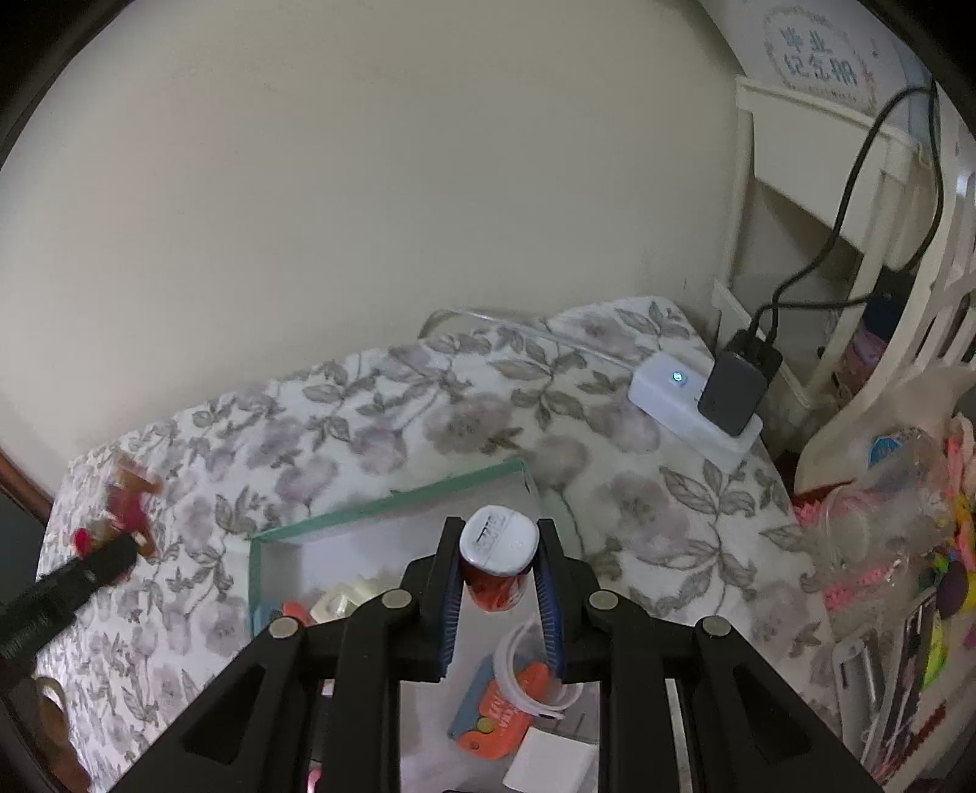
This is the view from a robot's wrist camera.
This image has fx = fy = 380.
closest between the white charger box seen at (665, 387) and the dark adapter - the dark adapter
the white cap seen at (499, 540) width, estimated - 0.020m
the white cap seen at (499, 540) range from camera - 0.098m
